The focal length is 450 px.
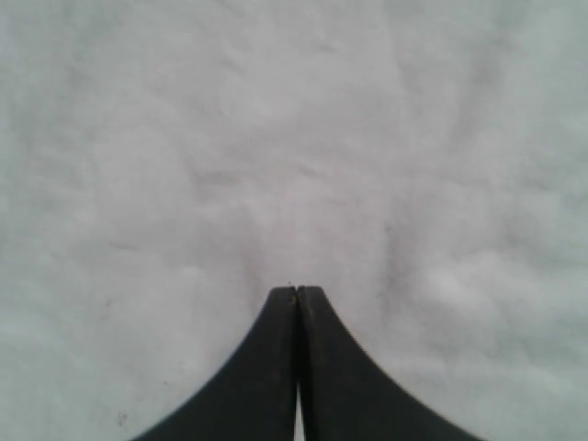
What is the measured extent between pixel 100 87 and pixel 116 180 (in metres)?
0.03

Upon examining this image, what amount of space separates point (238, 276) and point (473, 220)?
70 millimetres

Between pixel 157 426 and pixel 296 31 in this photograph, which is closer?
pixel 157 426

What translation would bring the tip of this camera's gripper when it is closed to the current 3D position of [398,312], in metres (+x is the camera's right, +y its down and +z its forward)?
(0.029, 0.000, 0.010)

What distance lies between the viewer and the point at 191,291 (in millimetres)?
134

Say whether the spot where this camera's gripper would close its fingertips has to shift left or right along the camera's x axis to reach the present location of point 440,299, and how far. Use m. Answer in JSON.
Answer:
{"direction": "right", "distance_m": 0.041}

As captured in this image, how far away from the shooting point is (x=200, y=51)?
0.424 ft

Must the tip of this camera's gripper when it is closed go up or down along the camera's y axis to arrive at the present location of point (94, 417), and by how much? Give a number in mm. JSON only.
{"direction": "down", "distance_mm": 37}

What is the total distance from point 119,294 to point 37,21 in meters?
0.08

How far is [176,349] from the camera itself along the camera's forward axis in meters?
0.14

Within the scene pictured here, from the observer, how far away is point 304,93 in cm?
12.9

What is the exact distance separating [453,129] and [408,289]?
0.05 meters

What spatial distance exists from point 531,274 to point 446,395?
0.04 metres

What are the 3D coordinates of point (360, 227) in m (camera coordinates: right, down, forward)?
(0.020, 0.008, 0.132)

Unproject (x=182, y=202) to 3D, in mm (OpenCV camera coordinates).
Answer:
(-33, 1, 134)

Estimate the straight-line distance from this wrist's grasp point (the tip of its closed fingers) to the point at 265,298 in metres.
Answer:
0.02

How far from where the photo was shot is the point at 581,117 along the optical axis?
124 mm

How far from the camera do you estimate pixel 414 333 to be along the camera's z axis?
0.13 metres

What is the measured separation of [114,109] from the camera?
0.437 feet

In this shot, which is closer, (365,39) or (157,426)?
(157,426)

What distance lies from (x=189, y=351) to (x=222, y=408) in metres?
0.08

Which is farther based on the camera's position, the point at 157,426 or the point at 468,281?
the point at 468,281

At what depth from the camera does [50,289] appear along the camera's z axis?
0.14 metres

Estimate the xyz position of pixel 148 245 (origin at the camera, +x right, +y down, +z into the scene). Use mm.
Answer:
(-43, 14, 136)

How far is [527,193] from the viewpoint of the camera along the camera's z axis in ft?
0.42
